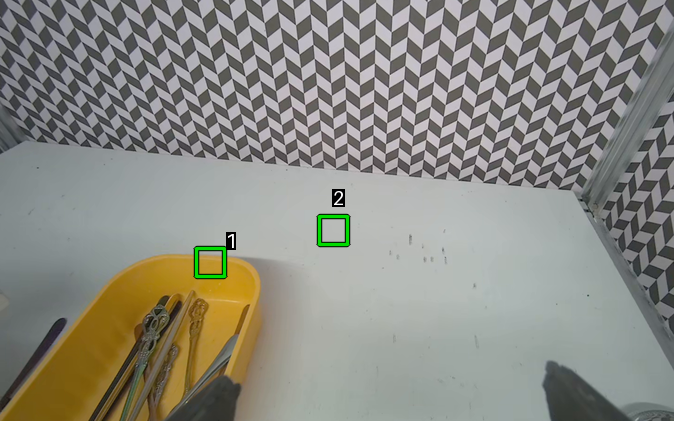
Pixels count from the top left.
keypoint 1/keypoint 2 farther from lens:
Keypoint 2
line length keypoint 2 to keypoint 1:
0.19 metres
